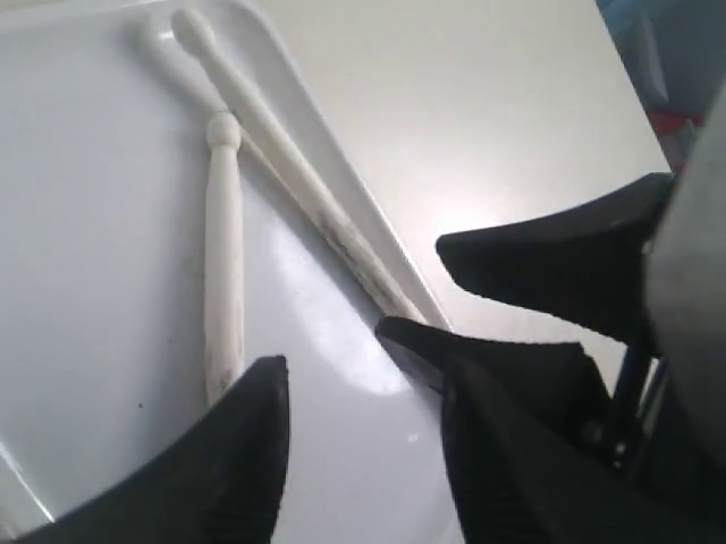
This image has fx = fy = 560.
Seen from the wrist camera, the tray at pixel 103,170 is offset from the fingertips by 9.2 centimeters left.
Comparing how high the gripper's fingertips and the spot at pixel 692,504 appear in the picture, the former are higher.
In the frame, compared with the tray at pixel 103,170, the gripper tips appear lower.
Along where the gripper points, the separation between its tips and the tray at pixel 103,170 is 9.4 centimeters.
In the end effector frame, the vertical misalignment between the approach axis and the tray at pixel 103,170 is 2.7 centimeters up.
